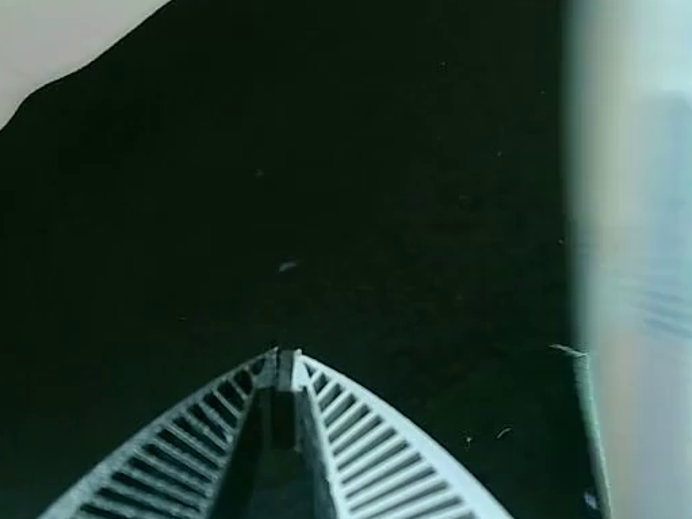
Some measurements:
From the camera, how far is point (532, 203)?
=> 0.297 m
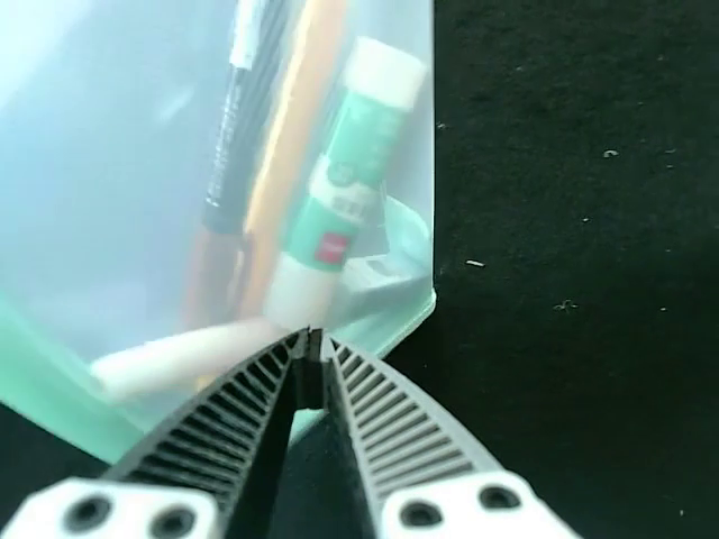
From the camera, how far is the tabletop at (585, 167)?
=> 0.245 m
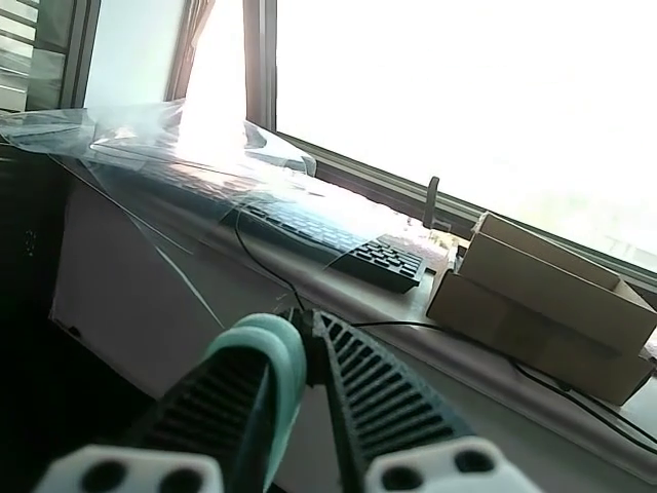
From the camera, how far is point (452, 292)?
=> 0.514 m
